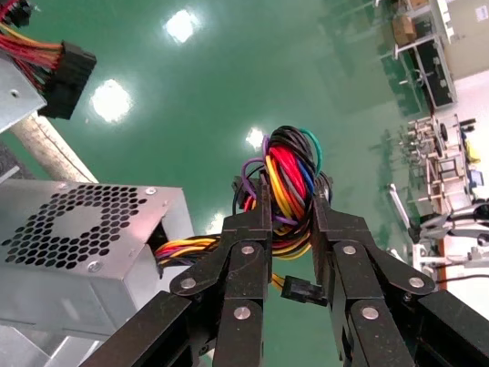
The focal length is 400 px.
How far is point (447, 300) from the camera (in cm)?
8.9
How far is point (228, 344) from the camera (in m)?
0.077
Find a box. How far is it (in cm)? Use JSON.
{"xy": [405, 35], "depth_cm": 448.7}
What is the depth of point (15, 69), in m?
0.205
